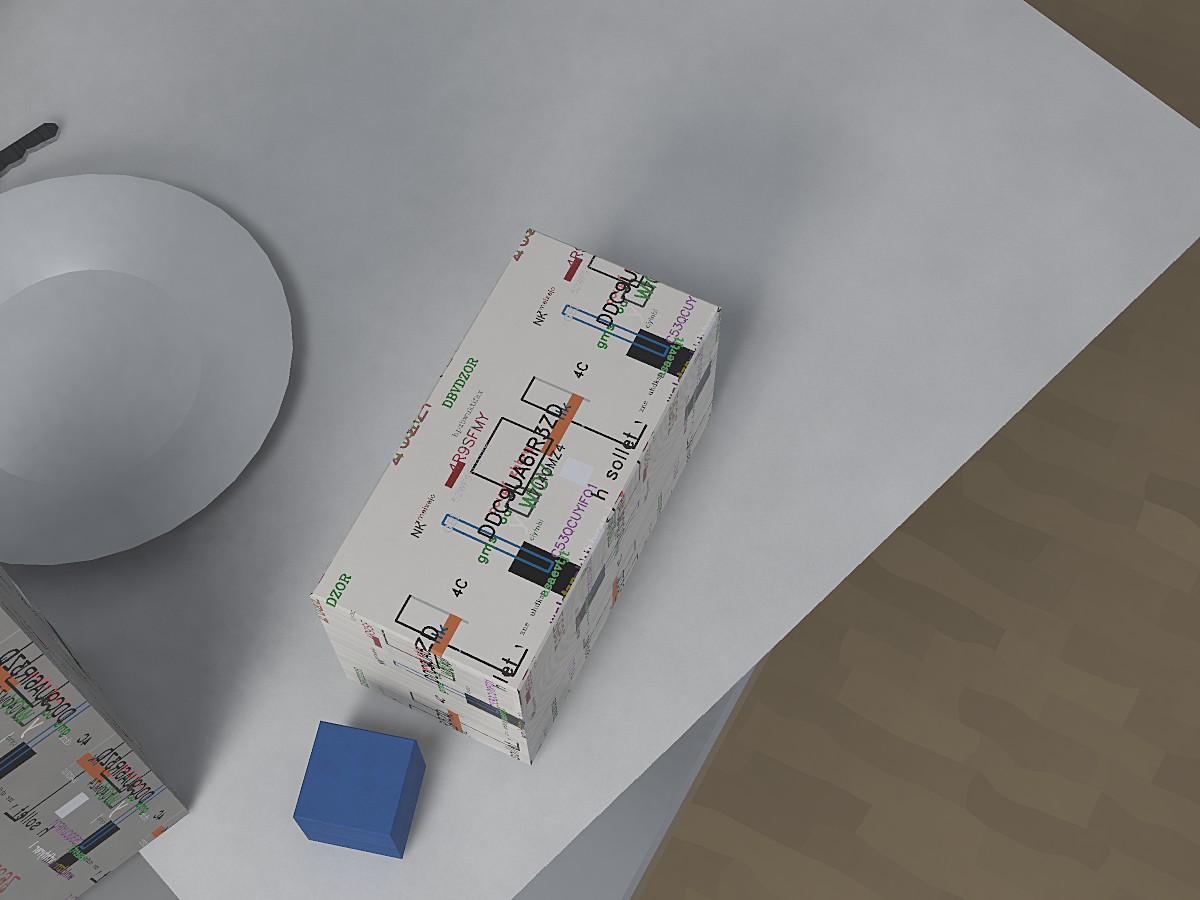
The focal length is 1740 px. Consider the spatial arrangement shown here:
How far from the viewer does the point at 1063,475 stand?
5.201ft

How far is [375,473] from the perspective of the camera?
56.4 centimetres

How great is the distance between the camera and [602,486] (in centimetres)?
48.1

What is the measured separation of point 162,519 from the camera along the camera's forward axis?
0.54 meters

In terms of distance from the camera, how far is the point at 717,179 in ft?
2.01

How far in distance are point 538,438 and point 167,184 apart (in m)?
0.19

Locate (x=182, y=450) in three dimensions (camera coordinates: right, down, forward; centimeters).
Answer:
(-13.4, 0.0, 55.8)

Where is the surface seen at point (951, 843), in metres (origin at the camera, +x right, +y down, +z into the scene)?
(0.291, 0.326, 1.442)

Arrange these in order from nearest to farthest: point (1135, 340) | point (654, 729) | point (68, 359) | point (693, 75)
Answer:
point (654, 729) < point (68, 359) < point (693, 75) < point (1135, 340)

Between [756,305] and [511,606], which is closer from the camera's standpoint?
[511,606]

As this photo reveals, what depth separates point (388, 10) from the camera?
0.65m

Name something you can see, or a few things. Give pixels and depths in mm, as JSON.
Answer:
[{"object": "cube", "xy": [360, 789], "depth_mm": 490}]

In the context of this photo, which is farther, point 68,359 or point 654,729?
point 68,359

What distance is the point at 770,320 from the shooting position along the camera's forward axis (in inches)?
23.09

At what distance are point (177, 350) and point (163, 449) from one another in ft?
0.12

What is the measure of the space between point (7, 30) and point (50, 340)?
0.14m

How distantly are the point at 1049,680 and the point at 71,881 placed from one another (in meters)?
1.15

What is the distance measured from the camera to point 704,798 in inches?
57.50
